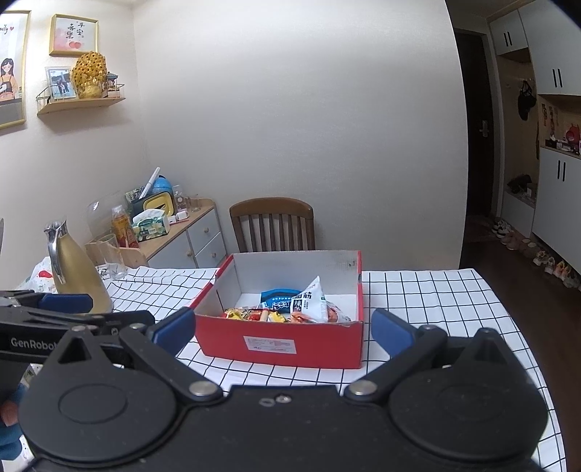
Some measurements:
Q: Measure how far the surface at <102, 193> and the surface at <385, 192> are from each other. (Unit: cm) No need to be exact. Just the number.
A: 129
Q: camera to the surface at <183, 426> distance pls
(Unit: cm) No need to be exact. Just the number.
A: 4
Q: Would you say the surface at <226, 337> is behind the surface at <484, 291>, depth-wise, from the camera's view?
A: Nope
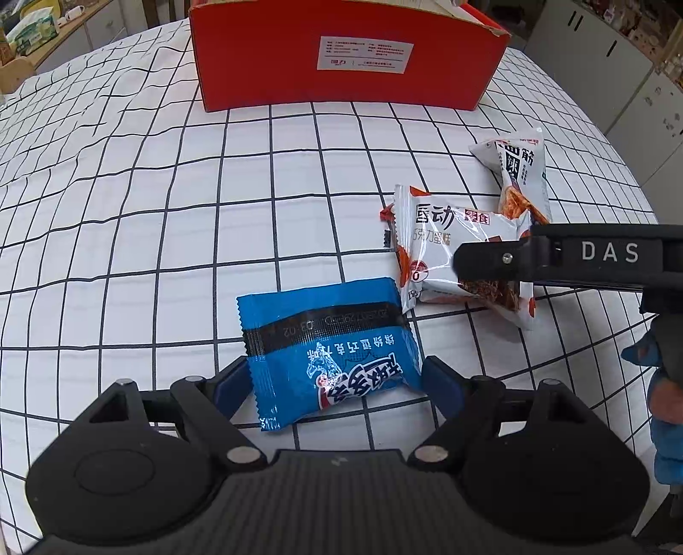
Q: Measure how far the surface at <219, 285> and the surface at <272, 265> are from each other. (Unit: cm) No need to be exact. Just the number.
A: 3
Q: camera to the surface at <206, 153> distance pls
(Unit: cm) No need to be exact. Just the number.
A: 22
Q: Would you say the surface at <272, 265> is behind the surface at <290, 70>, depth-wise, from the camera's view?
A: Nope
